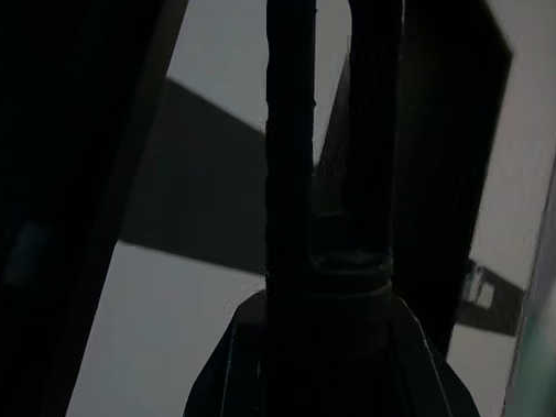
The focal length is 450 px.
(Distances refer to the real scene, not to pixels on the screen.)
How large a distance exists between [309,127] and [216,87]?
1.933 ft

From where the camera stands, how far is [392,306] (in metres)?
0.080

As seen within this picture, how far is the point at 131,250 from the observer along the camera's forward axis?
0.553m

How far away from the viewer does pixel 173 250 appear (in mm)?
590

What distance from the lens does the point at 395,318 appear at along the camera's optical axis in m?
0.078

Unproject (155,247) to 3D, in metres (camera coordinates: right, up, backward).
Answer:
(-0.159, -0.051, -0.573)

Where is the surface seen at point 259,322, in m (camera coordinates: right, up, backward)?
(-0.003, -0.021, -0.079)

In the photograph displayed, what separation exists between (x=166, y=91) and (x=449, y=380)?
564mm

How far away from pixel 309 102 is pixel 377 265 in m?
0.027

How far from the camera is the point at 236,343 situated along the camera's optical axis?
0.241 feet

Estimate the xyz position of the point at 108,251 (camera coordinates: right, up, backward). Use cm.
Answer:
(-20.6, -5.3, -53.5)

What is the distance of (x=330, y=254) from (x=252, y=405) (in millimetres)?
25

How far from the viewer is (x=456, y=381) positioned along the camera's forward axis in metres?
0.068

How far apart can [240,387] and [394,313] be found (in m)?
0.031

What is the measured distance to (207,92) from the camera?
61.6 centimetres

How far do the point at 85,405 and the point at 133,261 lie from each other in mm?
181

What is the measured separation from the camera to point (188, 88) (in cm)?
59.7

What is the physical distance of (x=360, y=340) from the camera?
0.230 ft
